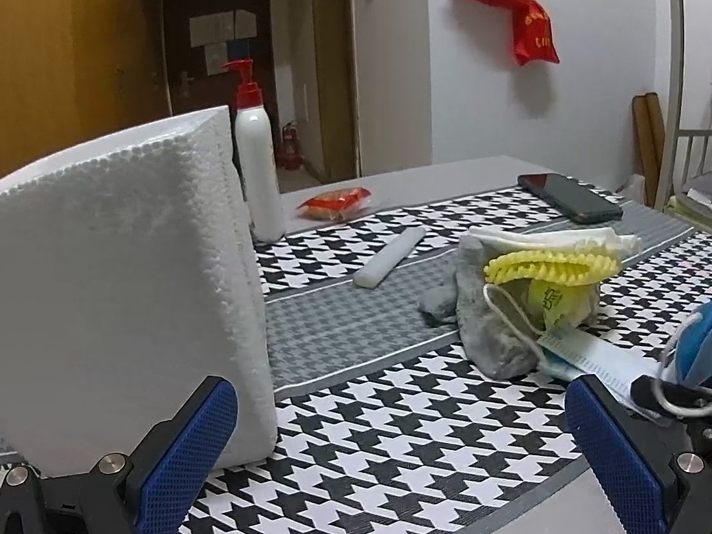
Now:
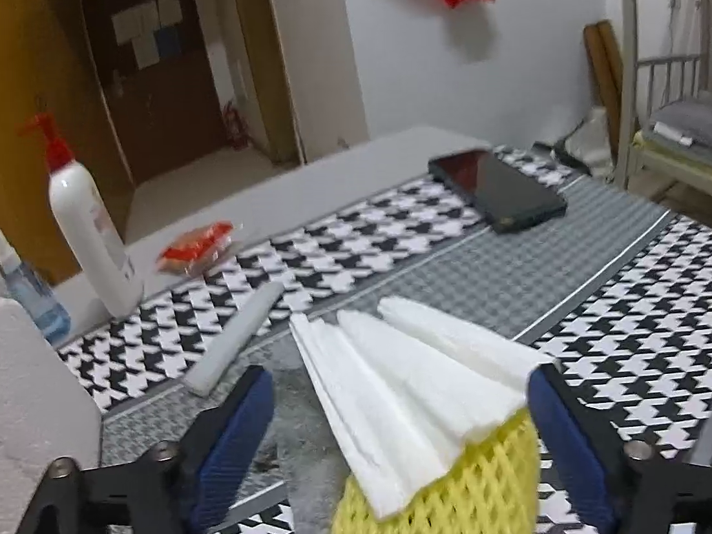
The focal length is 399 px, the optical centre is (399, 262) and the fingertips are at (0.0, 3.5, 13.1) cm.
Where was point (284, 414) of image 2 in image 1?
[464, 281]
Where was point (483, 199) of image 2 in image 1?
[563, 202]
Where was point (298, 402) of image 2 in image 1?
[473, 273]
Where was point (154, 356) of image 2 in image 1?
[311, 265]
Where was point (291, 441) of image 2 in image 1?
[466, 298]
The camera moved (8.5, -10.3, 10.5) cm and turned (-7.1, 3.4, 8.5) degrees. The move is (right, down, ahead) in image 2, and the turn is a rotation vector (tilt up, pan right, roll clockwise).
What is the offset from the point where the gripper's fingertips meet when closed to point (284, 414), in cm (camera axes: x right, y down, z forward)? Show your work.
Match in image 1: (464, 281)
Lens distortion: large, but it mostly cancels out here
Without the rotation = (464, 281) rotated by (7.1, -3.4, -8.5) degrees = (439, 224)
Disparity in y = 224 - 414 = -190 px
Pixels from centre = 224 - 262 = -38 px
Depth = (focal length · move down - pixels from centre · move ahead) / disparity = (399 · (-10.3) - (-38) · 10.5) / (-190) = (-4109.7 - (-399)) / (-190) = -3710.7 / (-190) = 19.5 cm
Right of the camera ≈ -6.1 cm
Down from the camera ≈ 8.1 cm
From the fingertips = (right, down, depth) - fingertips = (-6.1, 8.1, 19.5) - (0.0, 3.5, 13.1) = (-6.1, 4.6, 6.4) cm
Between the fingers? no
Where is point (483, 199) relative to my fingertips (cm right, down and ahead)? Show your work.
Match in image 1: (563, 202)
Lens distortion: too large to triangulate
Depth ≈ 35.7 cm
Right of the camera ≈ 7.7 cm
Down from the camera ≈ -5.7 cm
From the fingertips = (right, down, depth) - fingertips = (7.7, -5.7, 35.7) - (0.0, 3.5, 13.1) = (7.7, -9.2, 22.6) cm
Between the fingers? no
